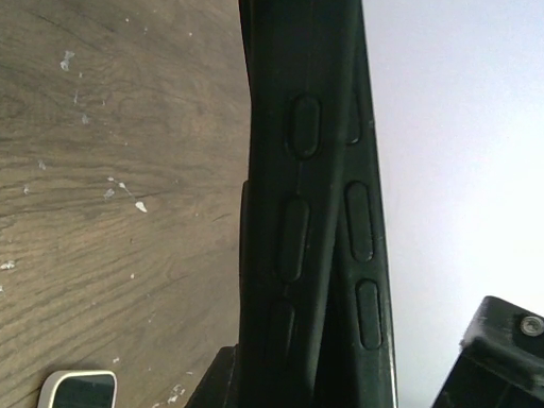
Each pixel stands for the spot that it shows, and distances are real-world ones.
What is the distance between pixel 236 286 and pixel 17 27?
0.48 m

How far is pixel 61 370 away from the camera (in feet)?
0.27

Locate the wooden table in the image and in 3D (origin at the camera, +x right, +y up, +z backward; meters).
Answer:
(26, 120), at (-0.172, 0.058, -0.287)

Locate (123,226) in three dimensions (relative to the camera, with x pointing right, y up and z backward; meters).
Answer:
(-0.140, -0.022, -0.390)

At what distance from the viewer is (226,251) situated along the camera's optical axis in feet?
2.08

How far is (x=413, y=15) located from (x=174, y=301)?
651mm

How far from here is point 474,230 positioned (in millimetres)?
770

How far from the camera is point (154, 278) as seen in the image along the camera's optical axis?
0.44 meters

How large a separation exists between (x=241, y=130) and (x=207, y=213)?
0.662ft

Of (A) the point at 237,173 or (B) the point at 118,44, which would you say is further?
(A) the point at 237,173

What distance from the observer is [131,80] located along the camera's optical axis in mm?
409

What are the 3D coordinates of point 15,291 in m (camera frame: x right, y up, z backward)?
(-0.172, -0.059, -0.271)

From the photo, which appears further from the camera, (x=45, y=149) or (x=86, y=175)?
(x=86, y=175)

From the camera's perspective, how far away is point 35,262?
0.29 metres

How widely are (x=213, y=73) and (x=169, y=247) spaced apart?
275mm

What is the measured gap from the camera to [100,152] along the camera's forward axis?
362 millimetres

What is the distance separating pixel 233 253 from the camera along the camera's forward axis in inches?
25.98

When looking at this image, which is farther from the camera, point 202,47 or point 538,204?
point 538,204
